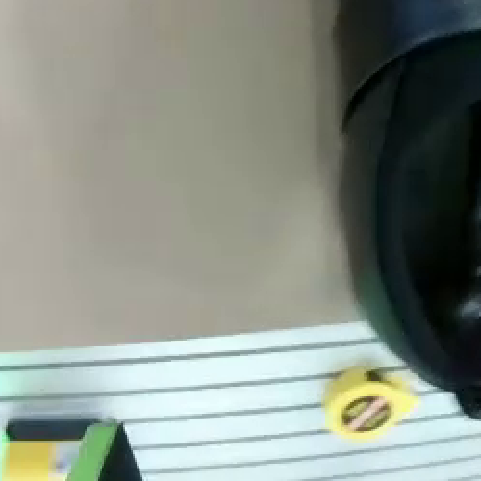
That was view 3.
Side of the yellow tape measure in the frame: right.
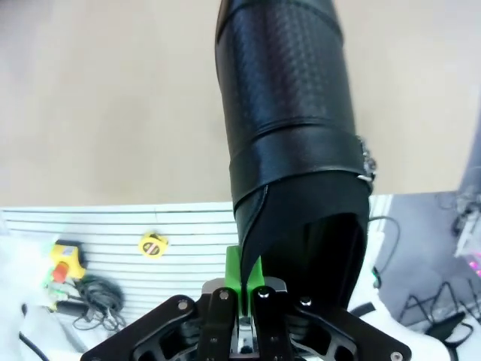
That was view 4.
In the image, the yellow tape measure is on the left.
